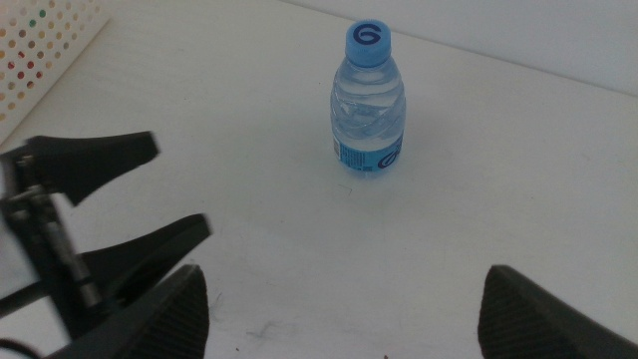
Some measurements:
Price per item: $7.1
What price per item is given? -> The price given is $7.1 per item.
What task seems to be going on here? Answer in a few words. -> Reaching to pick up a bottle
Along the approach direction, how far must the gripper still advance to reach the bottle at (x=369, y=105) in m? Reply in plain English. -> About 0.255 metres along the axis.
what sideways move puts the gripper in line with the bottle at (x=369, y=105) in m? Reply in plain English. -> Around 0.033 metres to the right.
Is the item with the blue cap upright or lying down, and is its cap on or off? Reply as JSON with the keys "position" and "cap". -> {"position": "upright", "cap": "on"}
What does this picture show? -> A clear plastic container with a blue cap stands on a pale surface, with black gripper parts in the foreground and a white perforated panel in the top-left corner.
